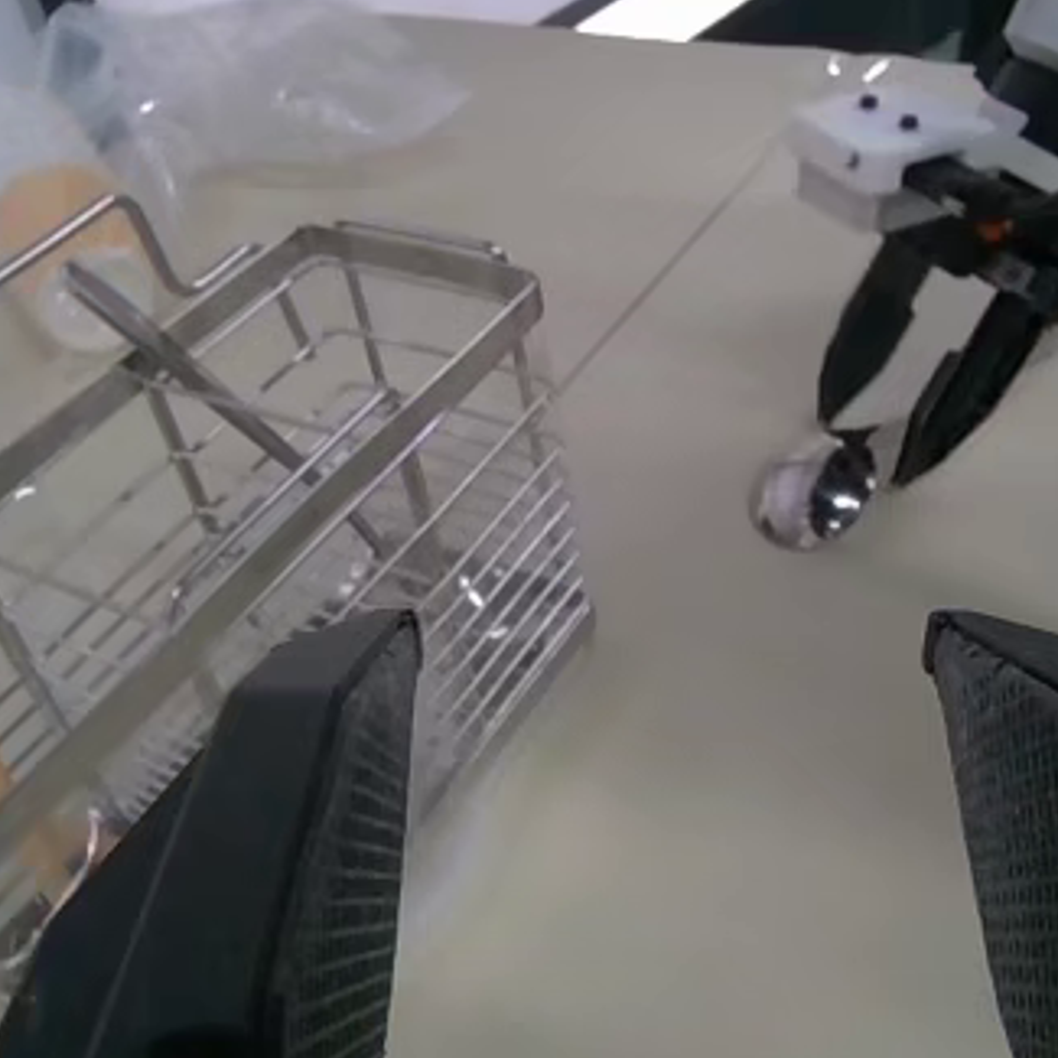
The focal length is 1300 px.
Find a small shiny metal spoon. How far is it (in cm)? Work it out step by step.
Position in the image: (812, 489)
Opposite edges: (769, 537), (858, 448)
Size in pixels = sqrt((858 - 769)**2 + (537 - 448)**2) = 126 px
Physical size ~ 4.2 cm
Distance = focal length * physical size / size in pixels = 1300 * 4.2 / 126 = 43.3 cm
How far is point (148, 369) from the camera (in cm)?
32.8
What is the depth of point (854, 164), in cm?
35.0
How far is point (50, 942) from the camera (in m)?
0.07
